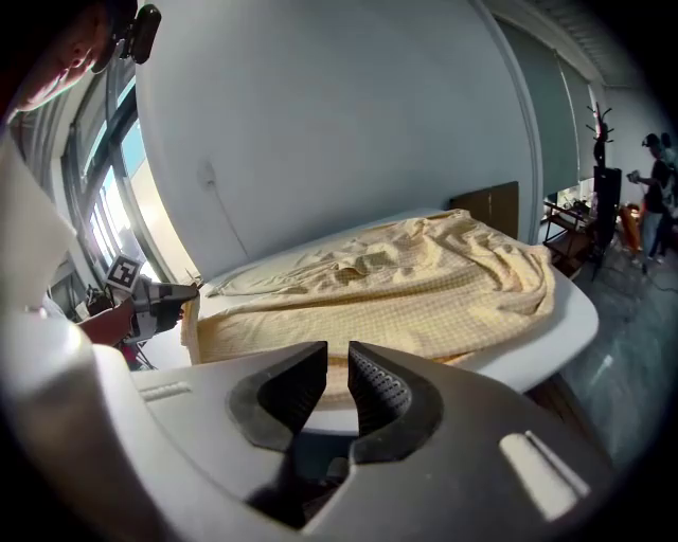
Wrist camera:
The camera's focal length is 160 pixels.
Nearer to camera: the surface at (271, 284), or the pants at (404, 281)? -> The pants at (404, 281)
Would the surface at (404, 253) be more than 600 mm from the camera in this shot? Answer yes or no. -> No
Looking at this photo, is the surface at (260, 159) or the surface at (230, 236) farther from where the picture was taken? -> The surface at (230, 236)
So which is further, the surface at (238, 294) or the surface at (344, 407)? -> The surface at (238, 294)
Check whether the distance from the camera to the surface at (348, 210) is below 400 mm. Answer yes or no. -> No
How much is the distance from the pants at (404, 281) to the surface at (238, 294)? -> 449 mm
